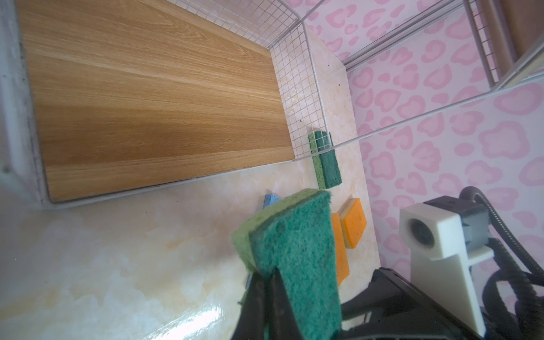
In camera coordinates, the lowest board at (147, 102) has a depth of 179 mm.
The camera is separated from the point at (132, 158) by 163 mm.
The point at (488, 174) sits 486 mm from the camera.
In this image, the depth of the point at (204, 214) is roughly 212 mm.
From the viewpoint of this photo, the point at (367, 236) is 550 mm away.
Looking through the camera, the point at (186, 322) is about 180 mm away.
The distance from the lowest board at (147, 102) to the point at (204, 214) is 119 mm.
